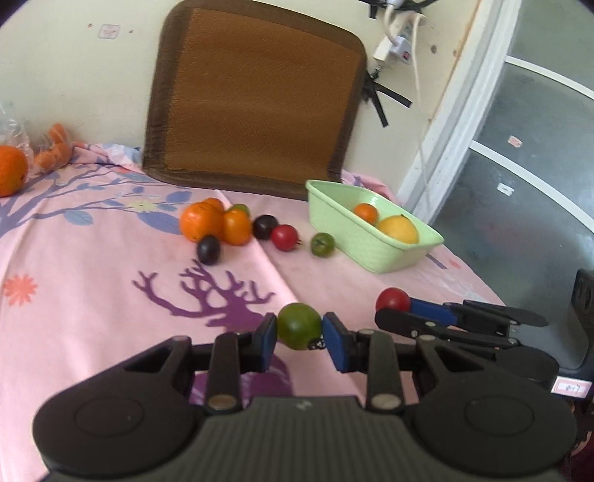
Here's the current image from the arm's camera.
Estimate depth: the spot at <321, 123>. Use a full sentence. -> From where the picture was taken, the spot at <321, 123> is about 493 mm away.
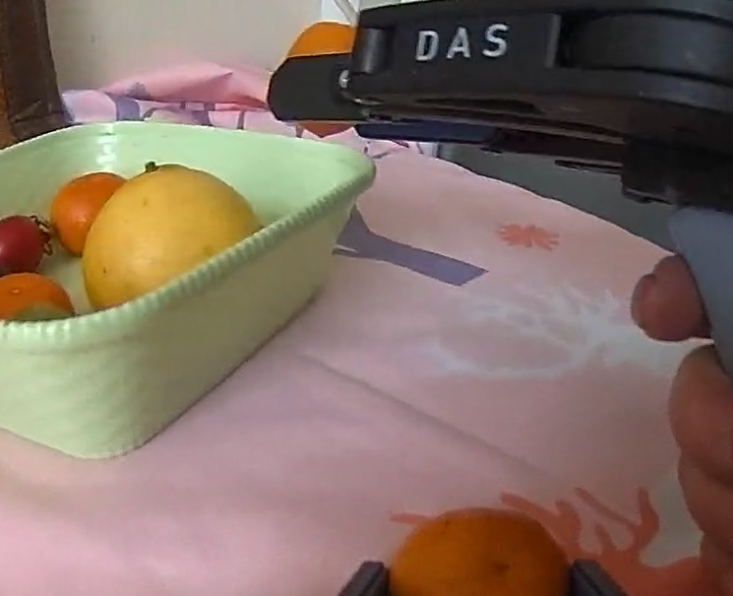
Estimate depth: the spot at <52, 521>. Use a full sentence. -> From where the picture was taken, the spot at <52, 521> is about 178 mm away.
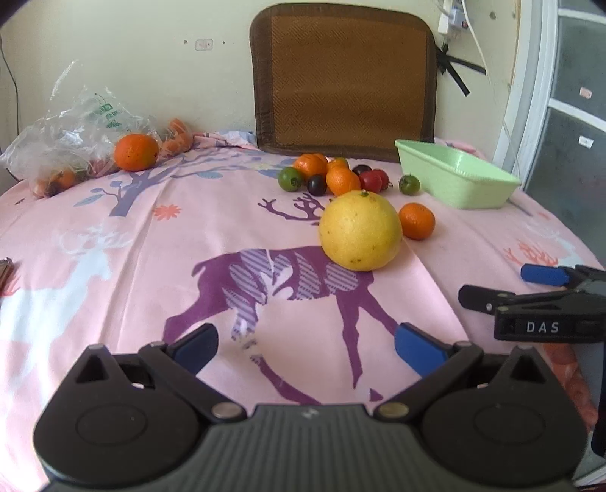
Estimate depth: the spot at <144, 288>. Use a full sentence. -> From where the picture was taken, the spot at <144, 288> is about 181 mm away.
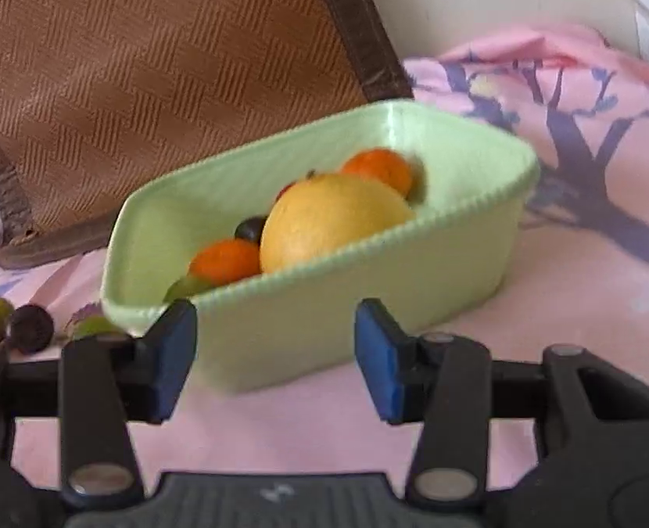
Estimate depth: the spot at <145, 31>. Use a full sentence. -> From where the picture was taken, the spot at <145, 31> is about 434 mm away.
